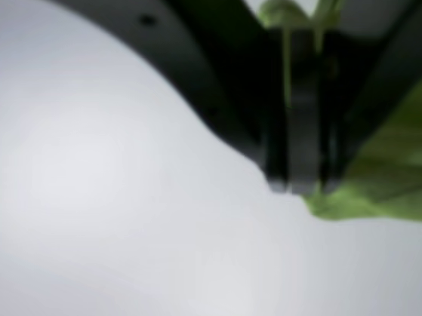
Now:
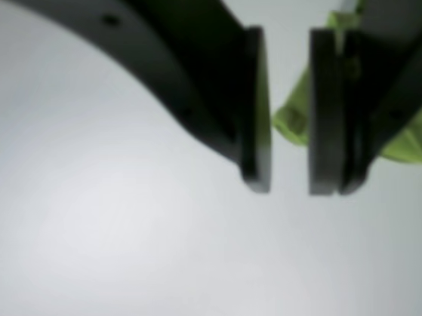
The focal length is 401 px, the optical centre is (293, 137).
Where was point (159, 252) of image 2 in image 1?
[132, 174]
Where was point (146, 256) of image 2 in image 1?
[120, 178]
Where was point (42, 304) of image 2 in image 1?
[19, 222]
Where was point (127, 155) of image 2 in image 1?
[98, 84]
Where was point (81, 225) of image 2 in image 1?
[54, 149]
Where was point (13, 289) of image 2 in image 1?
out of view
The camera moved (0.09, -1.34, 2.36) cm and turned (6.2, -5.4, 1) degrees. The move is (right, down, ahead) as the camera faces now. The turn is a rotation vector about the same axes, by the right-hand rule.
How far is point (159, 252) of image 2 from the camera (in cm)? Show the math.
Same point in image 1: (132, 174)
Lens distortion: small
Corrected for the turn = (132, 174) rotated by (-6.2, 5.4, -1) degrees = (173, 219)
Disparity in y = 219 − 252 = -33 px
Pixels from centre = 219 − 137 = 82 px
Depth = (focal length × move down − pixels from centre × move ahead) ÷ disparity = (401 × (-1.34) − 82 × 2.36) ÷ (-33) = (-537.34 − 193.52) ÷ (-33) = -730.86 ÷ (-33) = 22.1 cm
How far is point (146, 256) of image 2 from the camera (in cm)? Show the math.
Same point in image 1: (120, 178)
Lens distortion: small
Corrected for the turn = (120, 178) rotated by (-6.2, 5.4, -1) degrees = (162, 223)
Disparity in y = 223 − 256 = -33 px
Pixels from centre = 223 − 137 = 86 px
Depth = (focal length × move down − pixels from centre × move ahead) ÷ disparity = (401 × (-1.34) − 86 × 2.36) ÷ (-33) = (-537.34 − 202.96) ÷ (-33) = -740.3 ÷ (-33) = 22.4 cm
